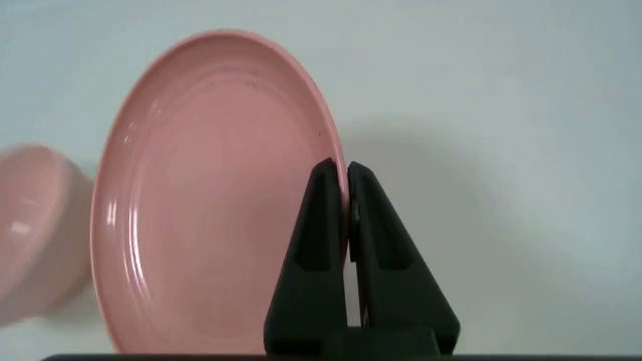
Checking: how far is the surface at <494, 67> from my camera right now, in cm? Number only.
25.2
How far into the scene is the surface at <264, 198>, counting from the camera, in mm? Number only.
153
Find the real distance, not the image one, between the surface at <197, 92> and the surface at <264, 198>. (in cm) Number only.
6.9
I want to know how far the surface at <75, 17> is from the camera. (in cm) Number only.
59.4
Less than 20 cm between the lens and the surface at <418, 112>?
nope
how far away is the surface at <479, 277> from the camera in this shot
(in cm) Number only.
18.5
